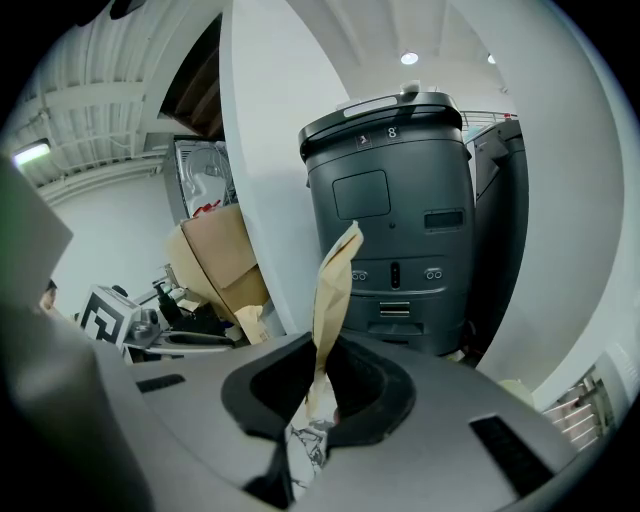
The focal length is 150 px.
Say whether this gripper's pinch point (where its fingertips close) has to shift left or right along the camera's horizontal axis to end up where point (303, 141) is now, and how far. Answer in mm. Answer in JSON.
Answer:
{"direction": "left", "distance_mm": 49}

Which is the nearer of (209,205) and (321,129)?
(321,129)

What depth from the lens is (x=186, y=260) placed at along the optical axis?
468mm

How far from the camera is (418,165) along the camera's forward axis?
1.035 feet

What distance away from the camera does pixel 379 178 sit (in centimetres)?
36.4

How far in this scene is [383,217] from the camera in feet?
1.304

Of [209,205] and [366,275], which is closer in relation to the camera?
[366,275]

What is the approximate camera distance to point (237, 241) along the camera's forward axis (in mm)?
526

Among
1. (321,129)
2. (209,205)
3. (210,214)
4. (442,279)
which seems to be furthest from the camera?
(209,205)

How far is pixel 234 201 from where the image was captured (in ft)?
3.971

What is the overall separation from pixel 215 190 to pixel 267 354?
57.32 inches

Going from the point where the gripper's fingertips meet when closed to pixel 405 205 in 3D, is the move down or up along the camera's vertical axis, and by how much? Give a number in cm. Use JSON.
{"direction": "up", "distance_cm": 18.9}

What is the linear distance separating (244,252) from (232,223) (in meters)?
0.120

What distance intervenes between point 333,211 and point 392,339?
1.752 feet

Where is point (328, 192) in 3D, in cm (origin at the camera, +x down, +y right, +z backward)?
(-19.7, 1.7, -44.3)

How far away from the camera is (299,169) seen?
26.84 inches

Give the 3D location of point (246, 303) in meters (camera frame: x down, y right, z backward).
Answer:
(0.200, -0.325, -0.588)

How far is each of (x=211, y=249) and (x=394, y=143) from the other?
63.3 cm

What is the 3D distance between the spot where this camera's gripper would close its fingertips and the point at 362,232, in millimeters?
376

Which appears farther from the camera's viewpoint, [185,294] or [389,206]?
[185,294]

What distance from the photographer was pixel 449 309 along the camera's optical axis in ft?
1.345

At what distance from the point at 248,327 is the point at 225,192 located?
1.364 meters

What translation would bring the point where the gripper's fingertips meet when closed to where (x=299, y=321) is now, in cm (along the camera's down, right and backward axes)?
(25.4, -10.3, -56.9)

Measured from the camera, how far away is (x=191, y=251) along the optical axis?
0.409 meters

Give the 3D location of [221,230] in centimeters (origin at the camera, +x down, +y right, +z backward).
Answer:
(-9.3, -35.9, -47.3)

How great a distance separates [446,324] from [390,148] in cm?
60.3

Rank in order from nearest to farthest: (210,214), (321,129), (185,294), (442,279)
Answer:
(321,129) < (442,279) < (210,214) < (185,294)
